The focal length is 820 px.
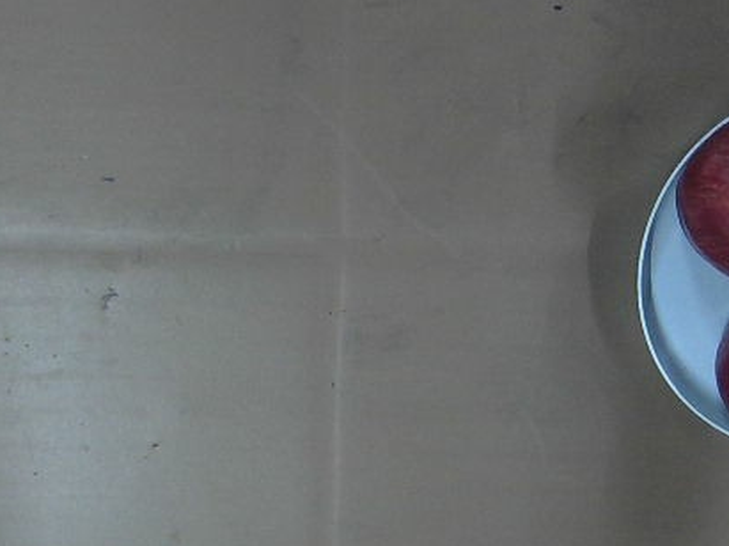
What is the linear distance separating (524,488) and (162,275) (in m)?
0.223

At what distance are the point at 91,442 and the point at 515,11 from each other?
0.309 metres

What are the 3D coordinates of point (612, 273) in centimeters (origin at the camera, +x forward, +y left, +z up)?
(43.4, -12.7, -0.1)

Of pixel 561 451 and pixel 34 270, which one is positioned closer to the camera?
pixel 34 270

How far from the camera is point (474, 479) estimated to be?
0.441 m

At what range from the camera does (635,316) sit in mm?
437

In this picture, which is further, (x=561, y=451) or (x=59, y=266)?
(x=561, y=451)

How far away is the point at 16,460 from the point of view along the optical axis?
425mm

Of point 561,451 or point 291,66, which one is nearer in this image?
point 291,66

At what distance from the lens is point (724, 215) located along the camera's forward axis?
37.2 centimetres

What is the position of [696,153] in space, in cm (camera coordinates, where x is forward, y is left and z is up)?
(39.3, -15.2, 5.5)

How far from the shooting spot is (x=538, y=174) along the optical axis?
0.426 meters

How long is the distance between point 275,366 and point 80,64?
0.594 ft

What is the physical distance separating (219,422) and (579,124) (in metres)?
0.239

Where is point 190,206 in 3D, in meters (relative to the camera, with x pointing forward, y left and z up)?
(0.417, 0.089, 0.034)

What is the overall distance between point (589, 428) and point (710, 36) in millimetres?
206

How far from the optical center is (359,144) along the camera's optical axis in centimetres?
41.9

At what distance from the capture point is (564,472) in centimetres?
44.4

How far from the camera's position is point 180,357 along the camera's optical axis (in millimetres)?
425

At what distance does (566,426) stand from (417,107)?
184 mm

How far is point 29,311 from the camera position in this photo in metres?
0.417
